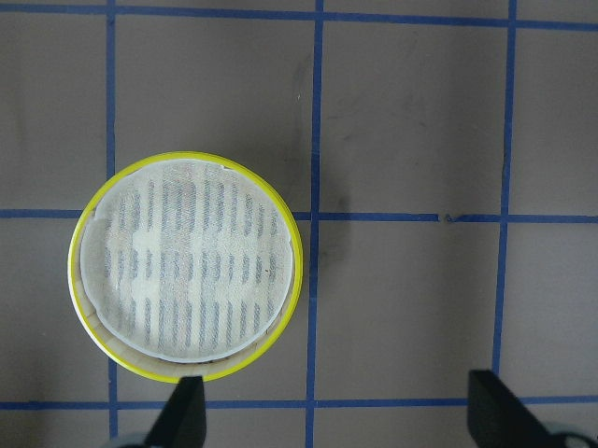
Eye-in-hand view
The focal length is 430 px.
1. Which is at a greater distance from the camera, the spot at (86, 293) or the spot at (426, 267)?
the spot at (426, 267)
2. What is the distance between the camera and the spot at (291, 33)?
51.2 cm
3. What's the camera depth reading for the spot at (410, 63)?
52.2 cm
